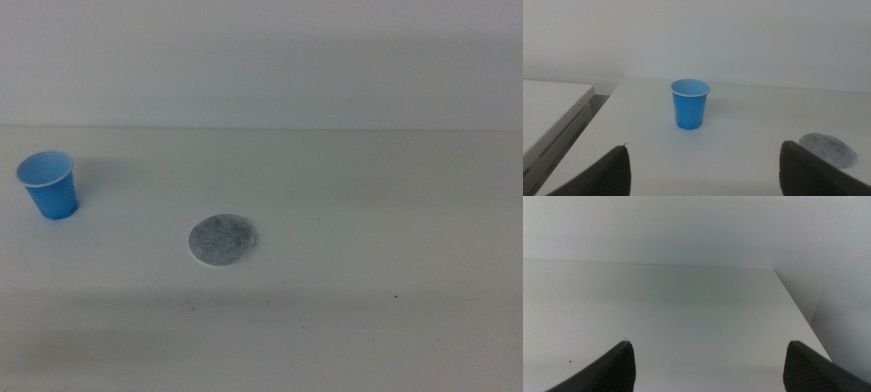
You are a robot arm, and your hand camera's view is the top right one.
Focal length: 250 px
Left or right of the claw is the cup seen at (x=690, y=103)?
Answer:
Left
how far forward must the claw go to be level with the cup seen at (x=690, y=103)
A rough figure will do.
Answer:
11in
